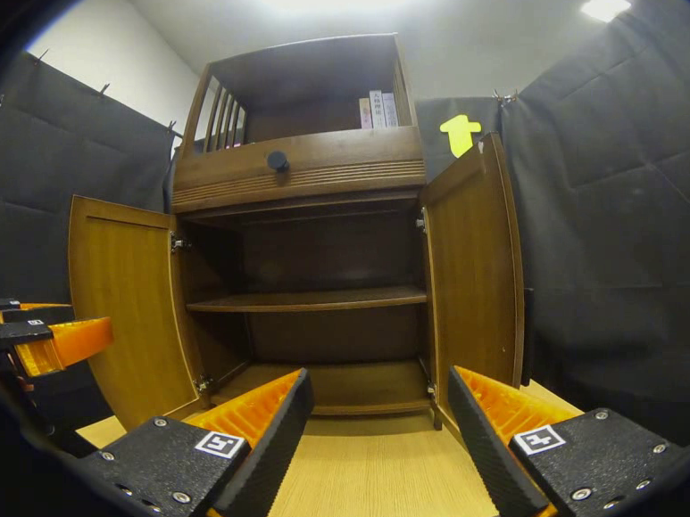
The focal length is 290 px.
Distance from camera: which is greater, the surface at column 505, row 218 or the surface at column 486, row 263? the surface at column 486, row 263
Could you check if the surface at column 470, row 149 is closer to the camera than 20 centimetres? no
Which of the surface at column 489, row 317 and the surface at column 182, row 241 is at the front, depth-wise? the surface at column 489, row 317
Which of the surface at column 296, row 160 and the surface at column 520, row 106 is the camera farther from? the surface at column 520, row 106
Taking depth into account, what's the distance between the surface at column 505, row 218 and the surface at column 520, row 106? approximately 119.6 centimetres
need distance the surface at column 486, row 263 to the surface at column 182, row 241 approximately 59.0 centimetres
